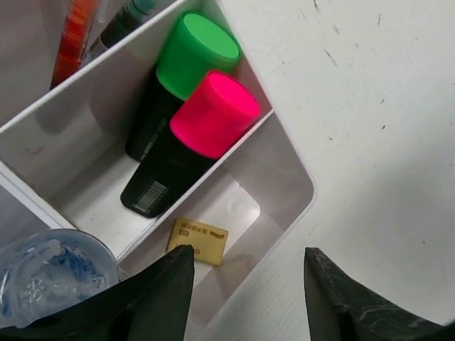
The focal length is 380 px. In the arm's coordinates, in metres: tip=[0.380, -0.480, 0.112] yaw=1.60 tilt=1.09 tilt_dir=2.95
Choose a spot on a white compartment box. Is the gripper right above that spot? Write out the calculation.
White compartment box: pixel (62, 144)
Where the gripper would land: (200, 260)
Error right in the image ≈ -0.071 m
Error up in the image ≈ 0.043 m
Image right, in the arm's axes = (cos(yaw), sin(yaw)) = (cos(1.60), sin(1.60)) = (-0.029, 1.000)
Image up, in the arm's axes = (-sin(yaw), cos(yaw)) = (-1.000, -0.029)
Move = error right · image right + error up · image up = -0.071 · (-0.029, 1.000) + 0.043 · (-1.000, -0.029) = (-0.041, -0.072) m
Goal = tip + move = (0.380, -0.480) + (-0.041, -0.072) = (0.339, -0.552) m
Distance to move = √((-0.041)² + (-0.072)²) = 0.083 m
Lined up (within 0.02 m)? 0.083 ≥ 0.02, so no
